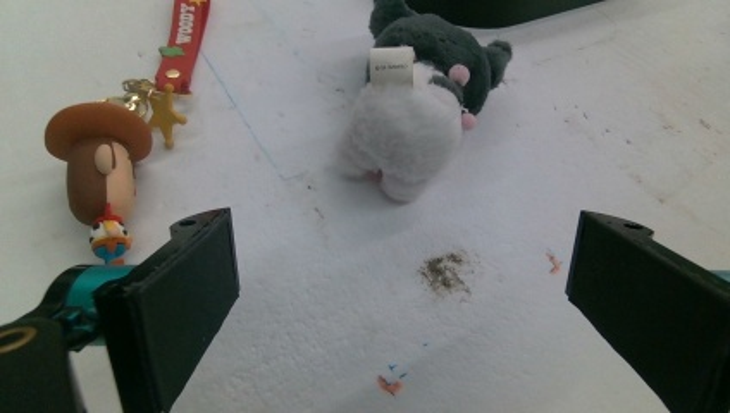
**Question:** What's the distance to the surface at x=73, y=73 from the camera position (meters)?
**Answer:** 0.205 m

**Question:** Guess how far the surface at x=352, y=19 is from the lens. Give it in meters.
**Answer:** 0.273 m

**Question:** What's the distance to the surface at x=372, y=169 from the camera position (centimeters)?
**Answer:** 16.8 cm

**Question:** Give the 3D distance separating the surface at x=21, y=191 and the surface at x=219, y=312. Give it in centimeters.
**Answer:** 14.1 cm

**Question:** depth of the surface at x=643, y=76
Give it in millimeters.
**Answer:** 285 mm

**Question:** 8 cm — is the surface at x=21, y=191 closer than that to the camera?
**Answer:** No

